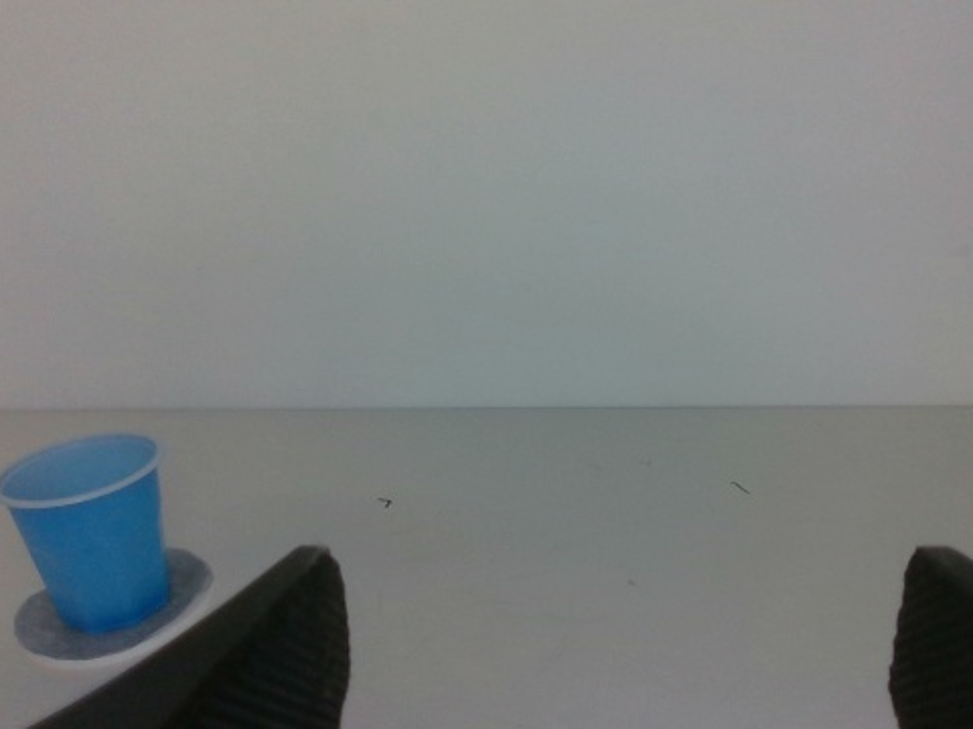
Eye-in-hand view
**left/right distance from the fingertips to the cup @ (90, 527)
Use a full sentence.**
The left-right offset of the cup @ (90, 527) with respect to the end effector is 0.219 meters left.

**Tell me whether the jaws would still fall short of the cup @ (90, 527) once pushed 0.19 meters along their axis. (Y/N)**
Y.

